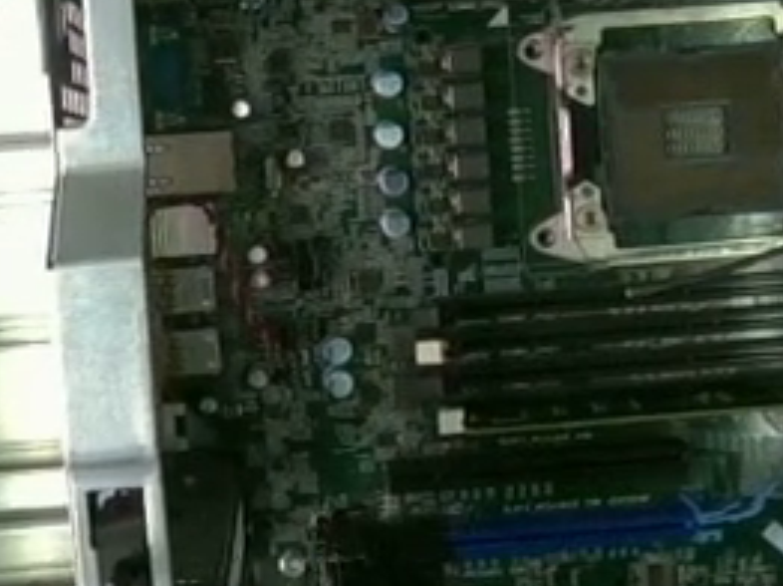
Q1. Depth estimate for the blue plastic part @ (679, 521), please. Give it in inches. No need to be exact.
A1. 14 inches

